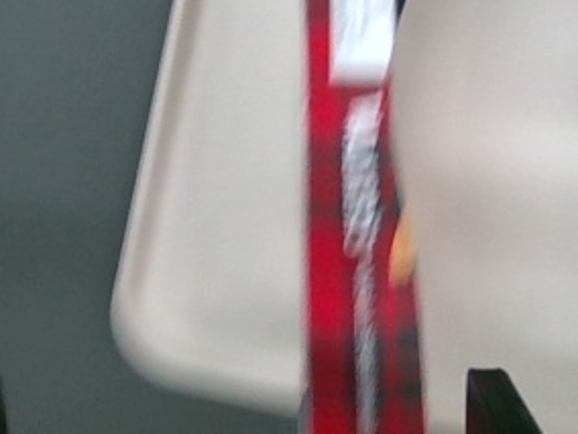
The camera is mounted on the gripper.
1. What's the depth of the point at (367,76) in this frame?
Approximately 27 centimeters.
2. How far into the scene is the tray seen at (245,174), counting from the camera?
About 35 centimeters from the camera.
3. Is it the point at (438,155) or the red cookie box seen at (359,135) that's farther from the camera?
The point at (438,155), I'd say.
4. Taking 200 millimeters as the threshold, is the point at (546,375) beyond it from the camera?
Yes.
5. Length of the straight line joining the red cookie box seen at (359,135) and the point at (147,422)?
Close to 19 centimeters.
